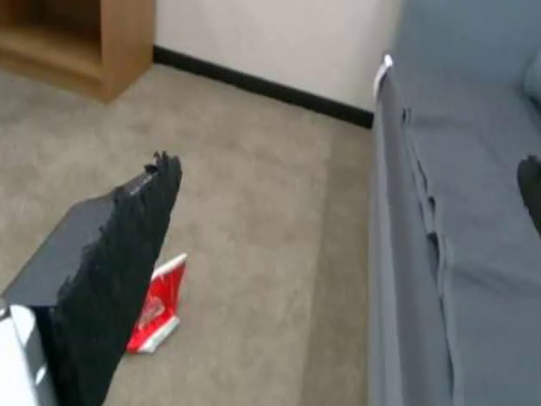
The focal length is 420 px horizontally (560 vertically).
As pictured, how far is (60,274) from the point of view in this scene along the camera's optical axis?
8.3 cm

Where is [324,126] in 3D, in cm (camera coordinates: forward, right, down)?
(145.5, 19.7, -20.3)

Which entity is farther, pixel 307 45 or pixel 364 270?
pixel 307 45

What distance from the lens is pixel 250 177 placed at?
3.831ft

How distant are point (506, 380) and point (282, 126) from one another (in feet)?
3.55

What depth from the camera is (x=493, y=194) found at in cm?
62.9

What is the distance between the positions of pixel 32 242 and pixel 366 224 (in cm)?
76.2

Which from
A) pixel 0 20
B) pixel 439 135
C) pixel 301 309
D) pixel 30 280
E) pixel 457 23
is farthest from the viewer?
pixel 0 20

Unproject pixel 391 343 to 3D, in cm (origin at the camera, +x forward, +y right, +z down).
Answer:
(52.7, 15.7, 13.5)

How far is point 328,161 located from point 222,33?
0.53m

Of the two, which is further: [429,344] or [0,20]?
[0,20]

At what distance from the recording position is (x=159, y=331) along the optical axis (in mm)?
767

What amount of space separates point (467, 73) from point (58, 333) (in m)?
1.22

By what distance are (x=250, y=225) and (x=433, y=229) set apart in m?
0.57

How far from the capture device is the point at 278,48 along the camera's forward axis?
145.3 centimetres

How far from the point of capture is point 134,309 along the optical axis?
10.4 centimetres

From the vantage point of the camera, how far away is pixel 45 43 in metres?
1.34

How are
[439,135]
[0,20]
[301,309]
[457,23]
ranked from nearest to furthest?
[439,135] < [301,309] < [457,23] < [0,20]

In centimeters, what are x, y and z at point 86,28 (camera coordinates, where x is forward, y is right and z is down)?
(145.9, -61.3, -44.2)

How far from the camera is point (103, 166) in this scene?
1087 millimetres

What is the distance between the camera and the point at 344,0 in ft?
4.41

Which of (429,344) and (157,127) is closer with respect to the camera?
(429,344)

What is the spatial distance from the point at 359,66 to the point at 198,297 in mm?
878
